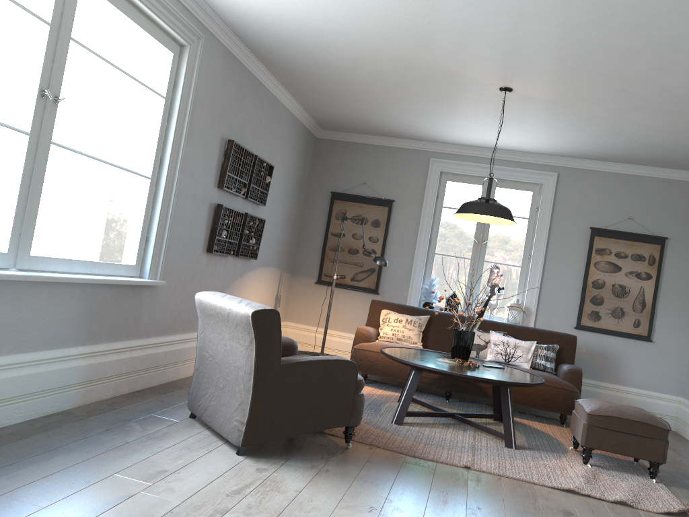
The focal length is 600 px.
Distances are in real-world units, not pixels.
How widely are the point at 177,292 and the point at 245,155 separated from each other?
4.56 feet

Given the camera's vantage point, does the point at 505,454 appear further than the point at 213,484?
Yes

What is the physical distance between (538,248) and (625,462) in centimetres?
280

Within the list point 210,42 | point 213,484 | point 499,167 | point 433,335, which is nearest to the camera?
point 213,484

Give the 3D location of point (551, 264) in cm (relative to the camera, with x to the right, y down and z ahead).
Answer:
(231, 11, 668)

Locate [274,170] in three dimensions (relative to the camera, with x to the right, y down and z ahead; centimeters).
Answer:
(-72, -87, 615)

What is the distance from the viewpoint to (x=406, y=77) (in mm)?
4972

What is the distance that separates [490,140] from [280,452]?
4.38 meters

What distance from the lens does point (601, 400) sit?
14.3 feet

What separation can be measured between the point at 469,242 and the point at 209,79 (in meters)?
3.64

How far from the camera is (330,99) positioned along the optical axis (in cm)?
598

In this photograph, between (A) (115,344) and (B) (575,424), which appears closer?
(A) (115,344)

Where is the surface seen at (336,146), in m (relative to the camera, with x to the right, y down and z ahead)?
(-0.10, -1.33, 7.32)

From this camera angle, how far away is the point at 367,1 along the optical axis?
3.73 metres

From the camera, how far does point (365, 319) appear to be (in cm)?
709

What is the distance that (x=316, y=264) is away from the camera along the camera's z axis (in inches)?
286

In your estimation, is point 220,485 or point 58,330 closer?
point 220,485

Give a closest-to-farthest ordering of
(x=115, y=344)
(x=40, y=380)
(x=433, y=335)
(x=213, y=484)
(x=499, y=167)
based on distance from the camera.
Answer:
1. (x=213, y=484)
2. (x=40, y=380)
3. (x=115, y=344)
4. (x=433, y=335)
5. (x=499, y=167)

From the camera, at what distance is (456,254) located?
696cm

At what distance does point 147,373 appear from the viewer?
14.0 ft

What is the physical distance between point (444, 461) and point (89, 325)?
230 centimetres

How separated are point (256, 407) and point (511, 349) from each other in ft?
11.1

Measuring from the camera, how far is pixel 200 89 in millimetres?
4430
